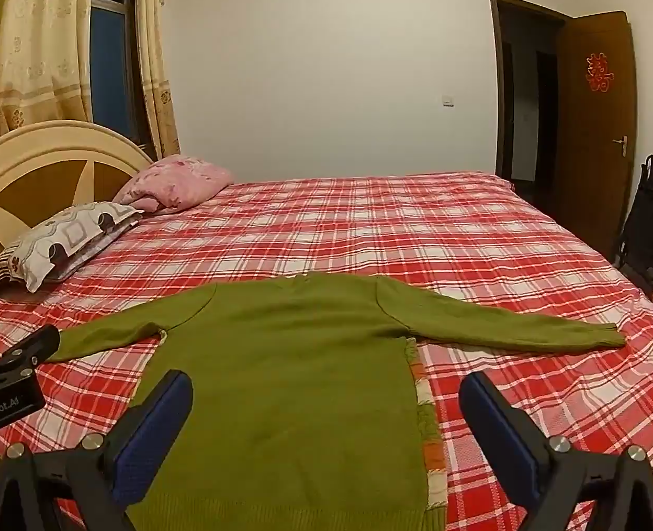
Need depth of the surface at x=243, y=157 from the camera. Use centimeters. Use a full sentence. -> The camera is separated from the surface at x=243, y=157 by 219.1 centimeters.
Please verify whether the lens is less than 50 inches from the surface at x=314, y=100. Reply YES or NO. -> NO.
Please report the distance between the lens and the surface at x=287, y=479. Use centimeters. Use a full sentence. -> From the viewpoint of this photo, the surface at x=287, y=479 is 27.7 centimeters away.
